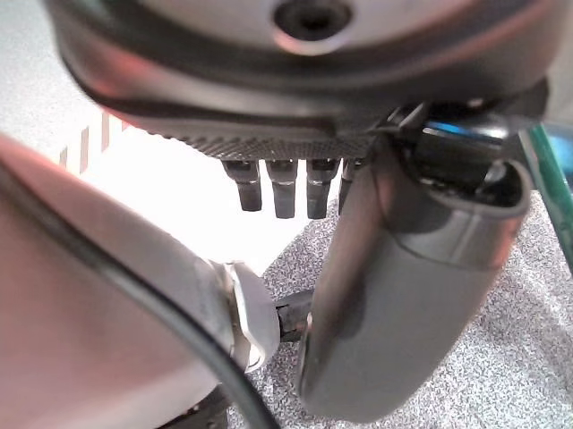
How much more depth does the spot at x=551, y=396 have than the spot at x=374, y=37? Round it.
37 centimeters

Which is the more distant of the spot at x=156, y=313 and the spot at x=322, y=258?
The spot at x=322, y=258

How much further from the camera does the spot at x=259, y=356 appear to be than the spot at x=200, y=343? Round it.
10 centimeters

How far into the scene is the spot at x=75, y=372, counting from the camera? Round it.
7 centimeters

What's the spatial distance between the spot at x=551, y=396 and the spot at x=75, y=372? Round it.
61 centimeters

